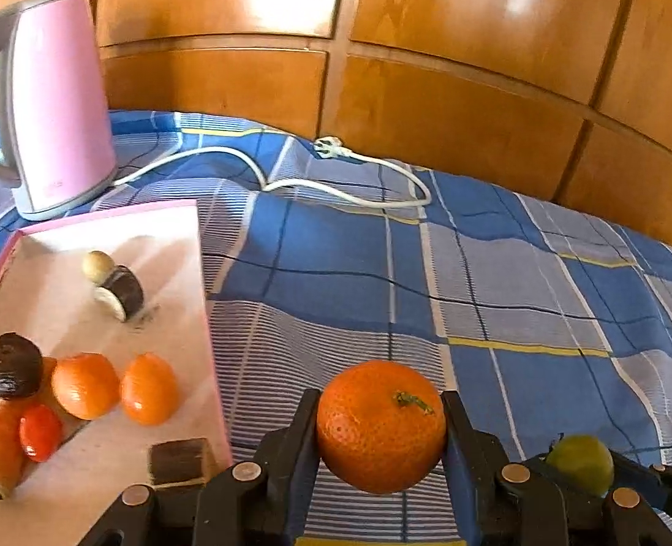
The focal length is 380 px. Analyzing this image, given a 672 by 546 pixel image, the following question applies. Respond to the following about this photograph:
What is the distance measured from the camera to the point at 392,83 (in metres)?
0.460

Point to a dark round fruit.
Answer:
[12,366]

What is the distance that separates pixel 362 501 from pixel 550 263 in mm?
332

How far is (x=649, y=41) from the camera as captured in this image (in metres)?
0.343

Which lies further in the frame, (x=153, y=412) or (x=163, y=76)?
(x=163, y=76)

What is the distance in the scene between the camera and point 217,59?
444mm

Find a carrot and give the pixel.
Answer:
[0, 450]

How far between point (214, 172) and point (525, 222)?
38.1cm

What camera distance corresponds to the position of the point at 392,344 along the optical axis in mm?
256

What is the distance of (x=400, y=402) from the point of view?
9.2 cm

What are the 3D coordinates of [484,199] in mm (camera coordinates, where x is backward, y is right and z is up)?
(-455, 189, 98)

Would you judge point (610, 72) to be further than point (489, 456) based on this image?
Yes

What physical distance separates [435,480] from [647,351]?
27.3 centimetres

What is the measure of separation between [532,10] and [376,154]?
0.316 m

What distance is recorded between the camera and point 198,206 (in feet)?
1.154

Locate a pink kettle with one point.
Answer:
[55,107]

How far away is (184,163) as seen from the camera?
426 mm

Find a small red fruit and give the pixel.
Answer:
[41, 432]

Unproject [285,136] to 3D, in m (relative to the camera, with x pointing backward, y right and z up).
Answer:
(-0.478, -0.070, 0.181)

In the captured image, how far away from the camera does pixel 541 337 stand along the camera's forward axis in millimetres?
278

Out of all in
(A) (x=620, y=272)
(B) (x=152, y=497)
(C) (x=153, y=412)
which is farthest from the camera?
(A) (x=620, y=272)
